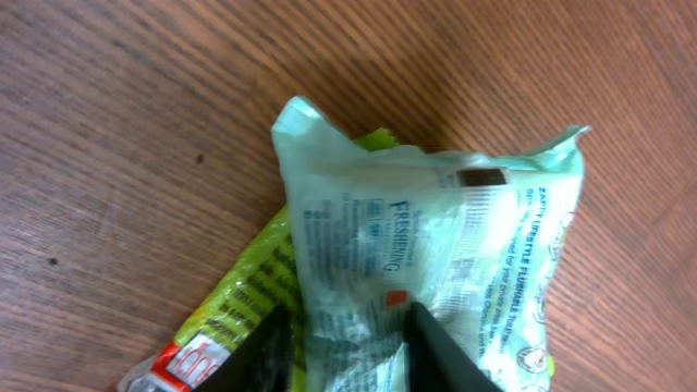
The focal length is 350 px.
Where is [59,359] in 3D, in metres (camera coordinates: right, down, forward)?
(-0.081, 0.045, 0.098)

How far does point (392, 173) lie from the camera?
0.08m

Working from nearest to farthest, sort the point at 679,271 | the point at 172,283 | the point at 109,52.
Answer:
the point at 109,52 < the point at 172,283 < the point at 679,271

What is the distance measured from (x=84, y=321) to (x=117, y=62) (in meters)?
0.07

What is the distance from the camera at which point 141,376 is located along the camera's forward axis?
0.349 feet

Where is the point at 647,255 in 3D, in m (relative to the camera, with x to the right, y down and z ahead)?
(0.135, 0.026, 0.159)

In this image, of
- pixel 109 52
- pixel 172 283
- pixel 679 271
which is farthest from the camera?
pixel 679 271

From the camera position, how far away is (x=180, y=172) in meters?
0.09

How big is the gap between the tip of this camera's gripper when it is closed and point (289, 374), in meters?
0.02

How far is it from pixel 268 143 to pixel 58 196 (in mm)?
52

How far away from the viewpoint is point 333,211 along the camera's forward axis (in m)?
0.08

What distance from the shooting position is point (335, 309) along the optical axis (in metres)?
0.09

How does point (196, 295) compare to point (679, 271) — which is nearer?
point (196, 295)

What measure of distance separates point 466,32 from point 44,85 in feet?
0.35

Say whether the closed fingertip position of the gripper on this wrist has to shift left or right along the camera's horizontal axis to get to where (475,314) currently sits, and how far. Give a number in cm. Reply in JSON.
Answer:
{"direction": "right", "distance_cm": 3.5}

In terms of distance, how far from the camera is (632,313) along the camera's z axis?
0.17m

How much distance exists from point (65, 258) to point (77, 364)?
0.03 m

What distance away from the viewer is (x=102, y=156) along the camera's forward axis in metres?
0.09

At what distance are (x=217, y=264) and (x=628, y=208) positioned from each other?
0.529 ft

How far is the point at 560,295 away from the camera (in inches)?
5.90

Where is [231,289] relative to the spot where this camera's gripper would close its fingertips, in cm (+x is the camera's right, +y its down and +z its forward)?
(-3.3, -0.7, 0.8)

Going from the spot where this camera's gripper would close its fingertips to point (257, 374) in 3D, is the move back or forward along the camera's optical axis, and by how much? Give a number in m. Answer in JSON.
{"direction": "back", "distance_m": 0.031}

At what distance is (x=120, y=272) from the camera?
9.5 cm

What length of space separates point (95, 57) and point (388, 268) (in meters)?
0.08

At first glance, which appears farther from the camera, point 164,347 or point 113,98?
point 164,347

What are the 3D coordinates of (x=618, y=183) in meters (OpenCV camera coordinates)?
(0.107, -0.005, 0.139)
